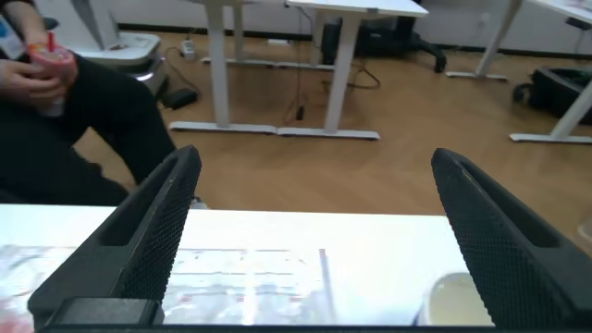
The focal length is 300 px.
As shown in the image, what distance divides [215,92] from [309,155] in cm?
57.3

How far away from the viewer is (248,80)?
217.4 cm

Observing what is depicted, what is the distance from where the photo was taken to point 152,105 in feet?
3.26

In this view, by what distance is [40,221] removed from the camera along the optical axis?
1.043 feet

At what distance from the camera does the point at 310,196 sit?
53.49 inches

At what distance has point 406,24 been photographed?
2641mm

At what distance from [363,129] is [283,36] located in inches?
66.10

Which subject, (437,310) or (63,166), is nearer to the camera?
(437,310)

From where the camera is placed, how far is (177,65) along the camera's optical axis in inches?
89.99

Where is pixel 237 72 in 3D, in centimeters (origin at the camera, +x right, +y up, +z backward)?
(-42.6, 73.4, -226.9)

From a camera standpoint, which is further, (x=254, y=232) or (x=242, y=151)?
(x=242, y=151)

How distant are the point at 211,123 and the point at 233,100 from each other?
0.29 meters

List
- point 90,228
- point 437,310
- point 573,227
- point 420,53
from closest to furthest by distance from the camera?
point 437,310, point 90,228, point 573,227, point 420,53

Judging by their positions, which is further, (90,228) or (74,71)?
(74,71)

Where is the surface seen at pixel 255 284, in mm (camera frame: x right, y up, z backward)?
(-36, -109, -284)

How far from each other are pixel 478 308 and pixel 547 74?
8.511ft

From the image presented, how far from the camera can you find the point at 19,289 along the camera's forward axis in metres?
0.26

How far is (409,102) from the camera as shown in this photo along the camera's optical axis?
6.976 feet

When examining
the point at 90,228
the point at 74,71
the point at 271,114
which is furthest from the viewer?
the point at 271,114

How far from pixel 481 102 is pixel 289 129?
60.55 inches

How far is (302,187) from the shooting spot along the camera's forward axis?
1.40 meters

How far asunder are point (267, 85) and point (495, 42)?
1820mm

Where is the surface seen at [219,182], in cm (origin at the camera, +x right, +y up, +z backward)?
(-33.6, -5.9, -136.9)
